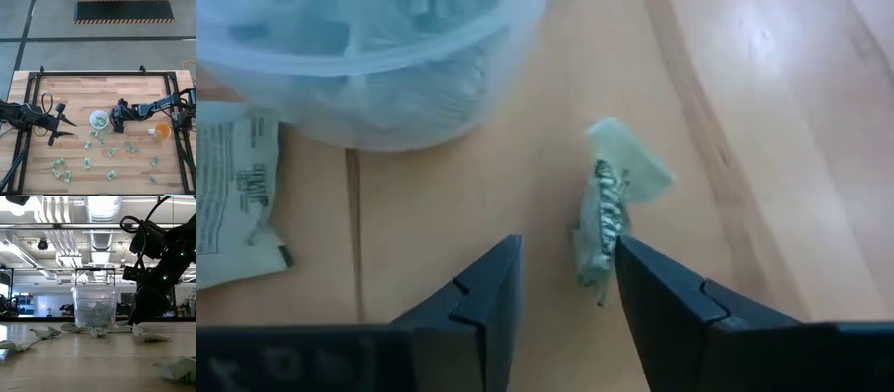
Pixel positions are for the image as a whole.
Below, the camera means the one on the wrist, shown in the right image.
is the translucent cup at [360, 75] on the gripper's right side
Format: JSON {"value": false}
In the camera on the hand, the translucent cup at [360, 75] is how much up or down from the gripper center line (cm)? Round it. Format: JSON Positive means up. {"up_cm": 5}
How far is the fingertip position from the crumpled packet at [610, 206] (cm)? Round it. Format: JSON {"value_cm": 2}
